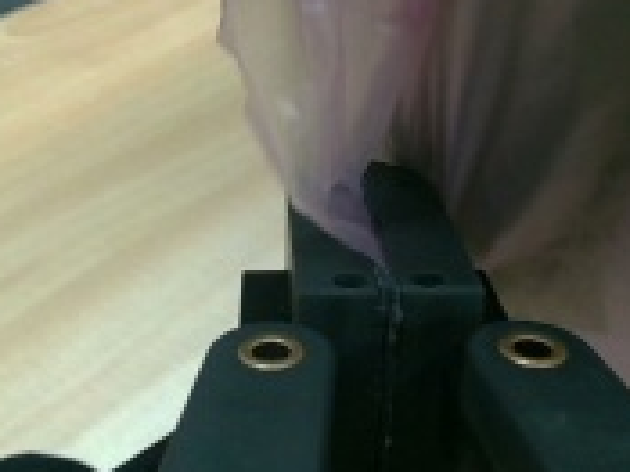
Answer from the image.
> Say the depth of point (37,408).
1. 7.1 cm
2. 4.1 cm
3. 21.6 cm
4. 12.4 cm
3
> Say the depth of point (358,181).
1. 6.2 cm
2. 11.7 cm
2
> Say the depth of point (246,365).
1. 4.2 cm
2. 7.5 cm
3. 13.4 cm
2
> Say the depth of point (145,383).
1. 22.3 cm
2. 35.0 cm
1
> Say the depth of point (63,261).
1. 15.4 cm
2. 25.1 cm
2
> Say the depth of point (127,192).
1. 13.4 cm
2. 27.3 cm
2
